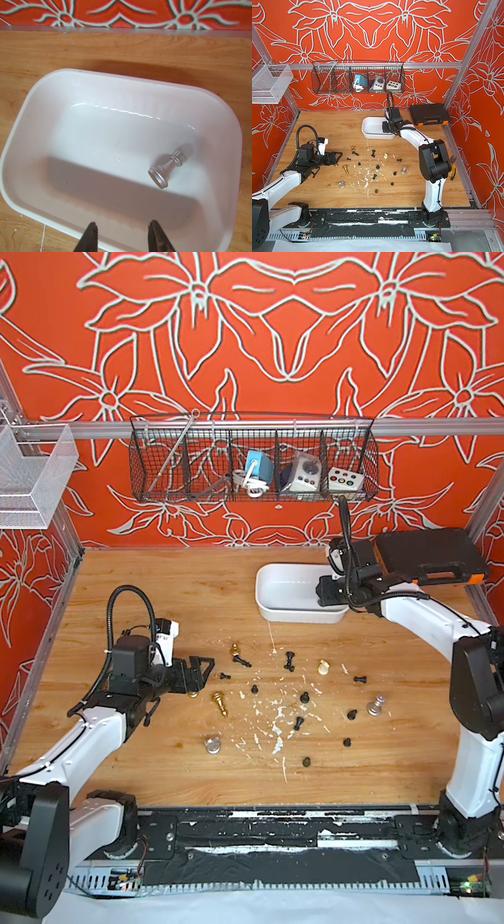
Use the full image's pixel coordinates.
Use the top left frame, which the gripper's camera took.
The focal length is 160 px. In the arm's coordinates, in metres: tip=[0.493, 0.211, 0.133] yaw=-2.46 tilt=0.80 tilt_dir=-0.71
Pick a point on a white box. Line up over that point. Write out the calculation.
White box: pixel (29, 138)
Going straight down, the gripper lands at: (141, 211)
Error right in the picture ≈ -0.145 m
Error up in the picture ≈ 0.084 m
Picture right, in the arm's axes = (cos(yaw), sin(yaw)) = (cos(-2.46), sin(-2.46)) = (-0.777, -0.630)
Picture up, in the arm's axes = (-sin(yaw), cos(yaw)) = (0.630, -0.777)
Move = error right × picture right + error up × picture up = -0.145 × (-0.777, -0.630) + 0.084 × (0.630, -0.777) = (0.166, 0.026) m
Target = tip + move = (0.493, 0.211) + (0.166, 0.026) = (0.659, 0.237) m
Length of the move = √(0.166² + 0.026²) = 0.168 m
Lined up before the move (within 0.02 m)? 0.168 ≥ 0.02, so no
